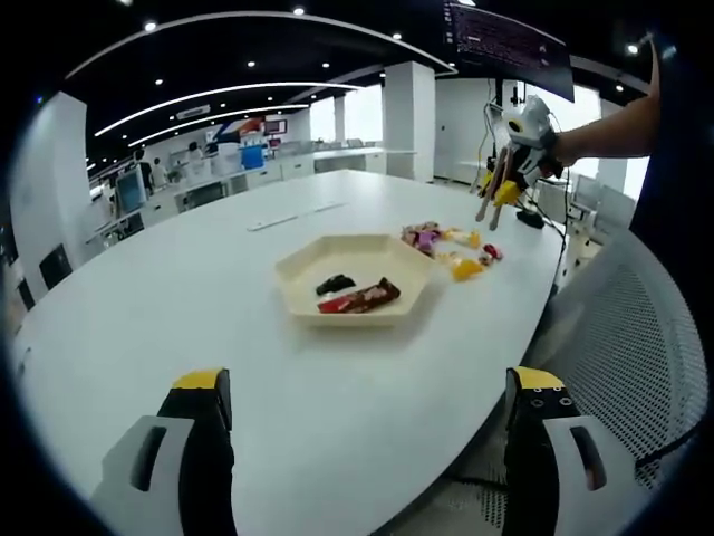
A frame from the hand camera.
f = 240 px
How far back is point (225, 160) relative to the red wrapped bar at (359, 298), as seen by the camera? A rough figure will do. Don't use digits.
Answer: one hundred sixty-seven centimetres
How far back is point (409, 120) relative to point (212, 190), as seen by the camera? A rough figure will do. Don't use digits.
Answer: ninety-seven centimetres
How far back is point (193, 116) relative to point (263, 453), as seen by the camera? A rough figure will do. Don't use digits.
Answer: three hundred ninety-two centimetres
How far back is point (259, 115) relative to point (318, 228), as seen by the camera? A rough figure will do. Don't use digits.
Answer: four hundred ninety centimetres
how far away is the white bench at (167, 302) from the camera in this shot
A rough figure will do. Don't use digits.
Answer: twenty-nine centimetres
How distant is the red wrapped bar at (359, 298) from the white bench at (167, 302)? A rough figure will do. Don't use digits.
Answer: thirty-three centimetres
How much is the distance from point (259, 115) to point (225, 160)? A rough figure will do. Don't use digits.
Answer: five hundred twenty-four centimetres
